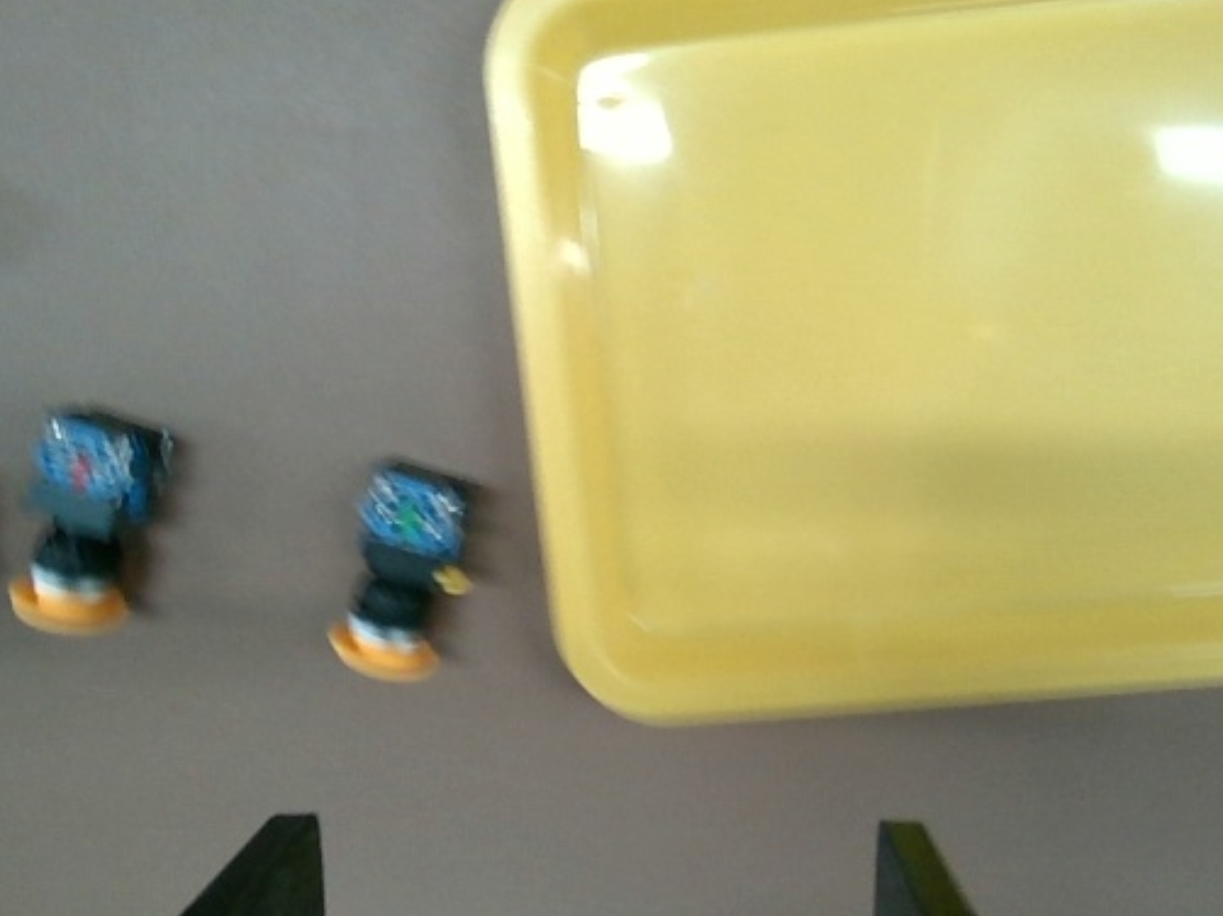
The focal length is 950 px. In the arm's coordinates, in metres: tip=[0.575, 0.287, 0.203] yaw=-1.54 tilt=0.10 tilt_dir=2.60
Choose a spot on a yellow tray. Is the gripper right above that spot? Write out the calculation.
Yellow tray: pixel (527, 276)
Where the gripper would land: (667, 543)
Gap right in the image ≈ -0.045 m
Gap up in the image ≈ 0.101 m
Image right, in the arm's axes = (cos(yaw), sin(yaw)) = (cos(-1.54), sin(-1.54)) = (0.031, -1.000)
Image up, in the arm's axes = (-sin(yaw), cos(yaw)) = (1.000, 0.031)
Move = gap right × image right + gap up × image up = -0.045 × (0.031, -1.000) + 0.101 × (1.000, 0.031) = (0.100, 0.048) m
Target = tip + move = (0.575, 0.287) + (0.100, 0.048) = (0.675, 0.335) m
Distance to move = √(0.100² + 0.048²) = 0.111 m
Lined up (within 0.02 m)? 0.111 ≥ 0.02, so no
